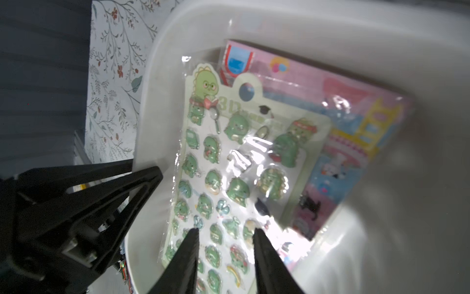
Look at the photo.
Q1. Q: in the end effector's frame, how should the end effector translate to align with the green dinosaur sticker sheet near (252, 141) (centimetres)? Return JSON. Count left and up as positive.
A1. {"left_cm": -1.5, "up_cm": 4.2}

Q2. The green dinosaur sticker sheet: how far in front of the fingers, along the direction the hand points (centimetres)? Return JSON.
A2. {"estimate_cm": 3.4}

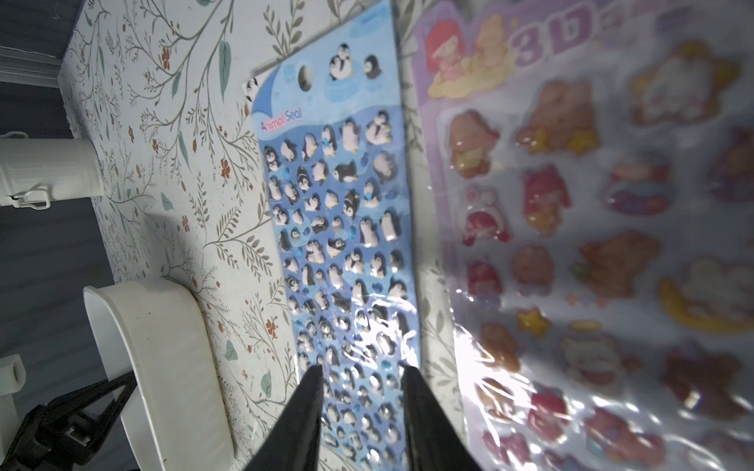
Q3. Q: in the end effector's frame, how should the end effector translate to align with the blue penguin sticker sheet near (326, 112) (centimetres)? Return JSON. Count left and up as positive.
A3. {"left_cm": 1.9, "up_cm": 7.9}

Q4. The blue penguin sticker sheet: how far in front of the fingers, along the direction the hand points (centimetres)? Return JSON.
A4. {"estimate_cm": 6.8}

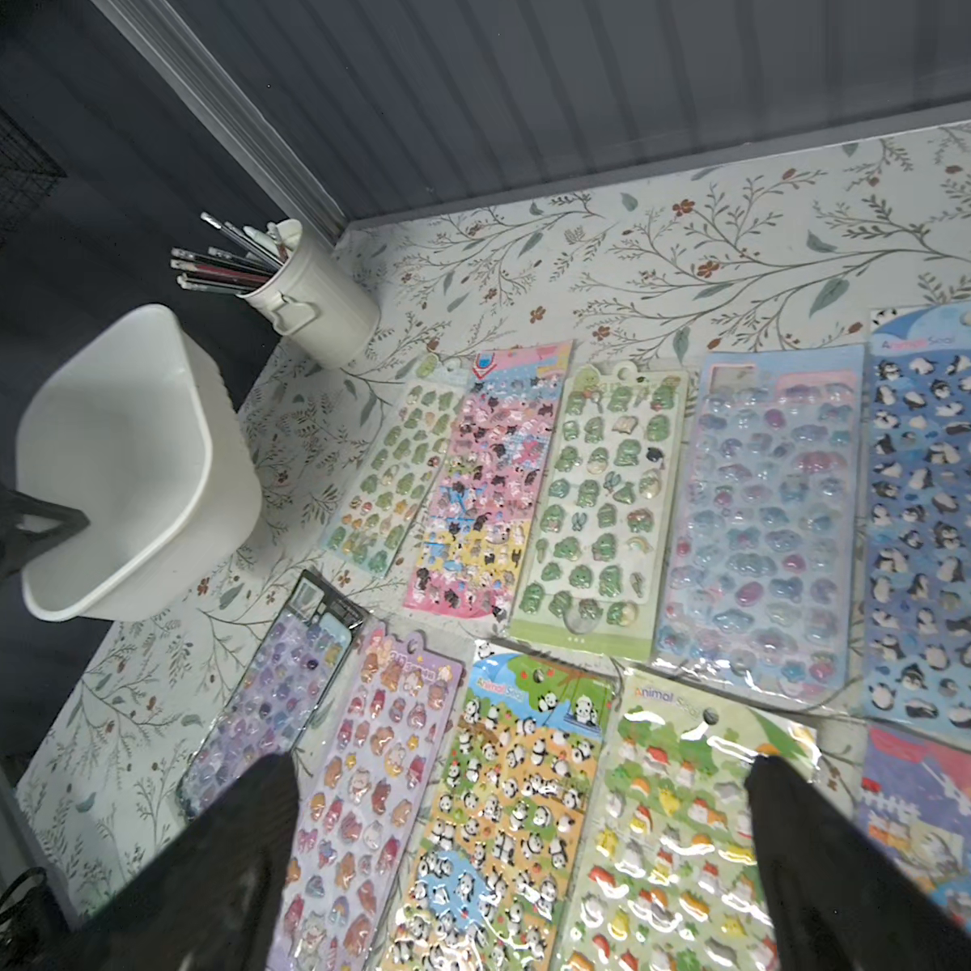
Q5. The pink translucent sticker sheet near (477, 517): how far in front of the fingers, along the direction the hand points (centimetres)? Return JSON.
A5. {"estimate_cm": 29.4}

